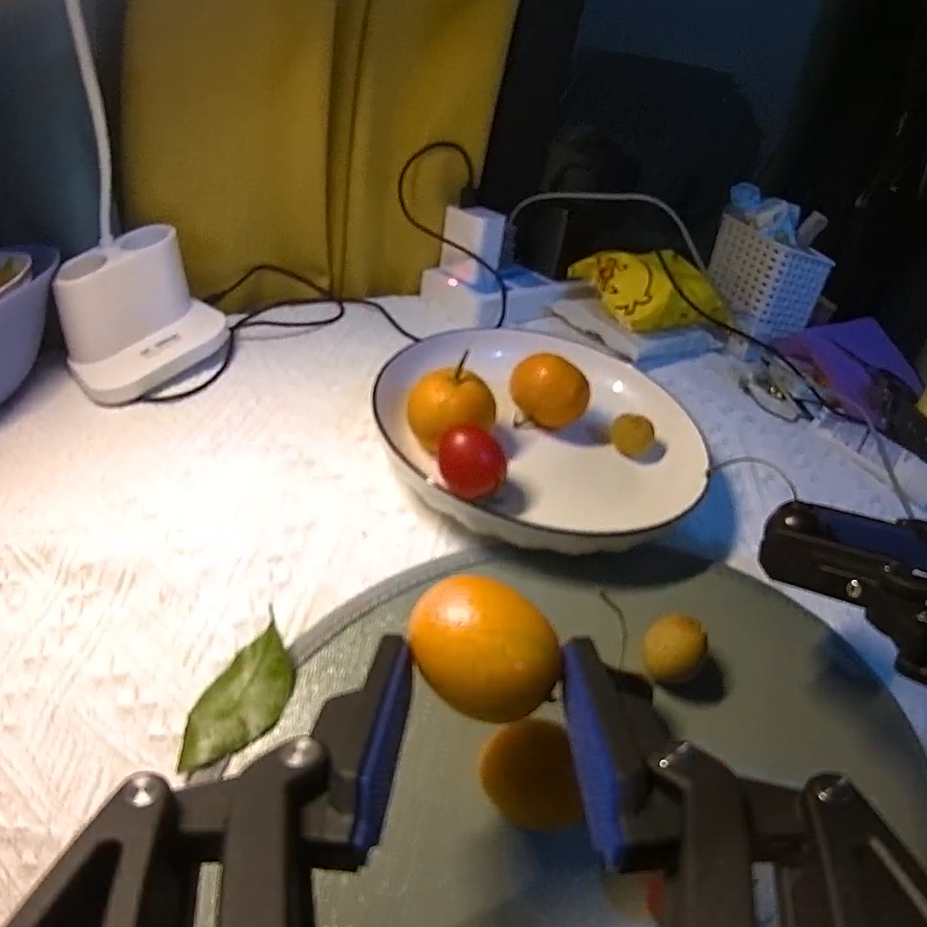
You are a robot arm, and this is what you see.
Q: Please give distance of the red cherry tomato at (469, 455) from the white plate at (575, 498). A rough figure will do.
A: 6 cm
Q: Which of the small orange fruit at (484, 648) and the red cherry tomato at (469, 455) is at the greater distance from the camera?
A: The red cherry tomato
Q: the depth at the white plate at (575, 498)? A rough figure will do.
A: 26 cm
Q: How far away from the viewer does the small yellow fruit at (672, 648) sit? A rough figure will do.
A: 18 cm
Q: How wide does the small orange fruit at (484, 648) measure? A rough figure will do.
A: 4 cm
